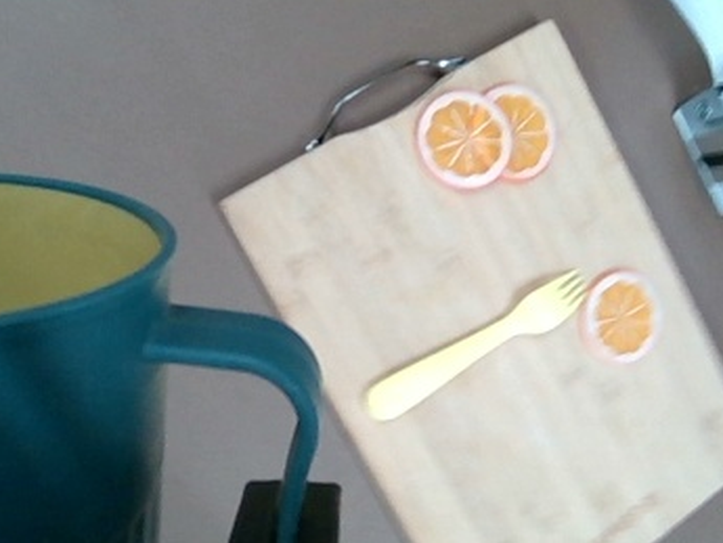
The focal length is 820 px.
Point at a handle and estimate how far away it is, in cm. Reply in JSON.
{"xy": [407, 386], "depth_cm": 47.0}
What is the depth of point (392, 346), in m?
0.473
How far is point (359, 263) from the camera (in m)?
0.467
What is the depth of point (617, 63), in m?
0.537
